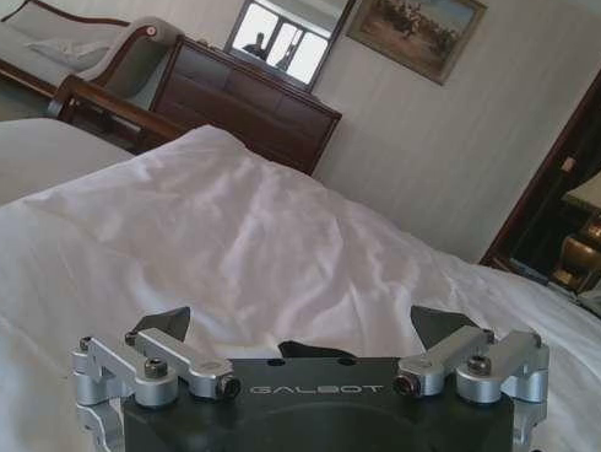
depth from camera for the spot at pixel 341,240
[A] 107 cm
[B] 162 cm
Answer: A
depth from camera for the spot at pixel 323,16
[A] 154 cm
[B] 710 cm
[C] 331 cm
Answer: C
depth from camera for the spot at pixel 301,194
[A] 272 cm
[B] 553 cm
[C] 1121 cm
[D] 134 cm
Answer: D
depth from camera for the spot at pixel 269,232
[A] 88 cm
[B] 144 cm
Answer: A
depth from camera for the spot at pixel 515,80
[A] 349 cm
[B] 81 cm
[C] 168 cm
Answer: A
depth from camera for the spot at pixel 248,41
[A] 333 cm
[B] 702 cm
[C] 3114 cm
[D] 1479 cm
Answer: A
